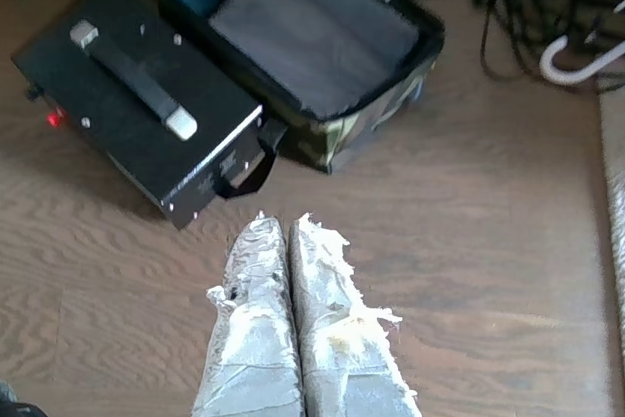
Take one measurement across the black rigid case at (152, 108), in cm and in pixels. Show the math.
Real span ~ 31.6 cm
Endpoints: (55, 19), (246, 193)
Span in pixels = sqrt((246 - 55)**2 + (193 - 19)**2) = 258 px
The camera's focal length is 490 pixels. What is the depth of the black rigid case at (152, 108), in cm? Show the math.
Depth = focal length * real span / span in pixels = 490 * 31.6 / 258 = 60.0 cm
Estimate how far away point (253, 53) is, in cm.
73.2
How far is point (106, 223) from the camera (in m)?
0.691
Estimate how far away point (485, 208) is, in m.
0.684
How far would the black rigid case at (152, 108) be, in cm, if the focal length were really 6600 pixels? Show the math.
Depth = focal length * real span / span in pixels = 6600 * 31.6 / 258 = 808.4 cm
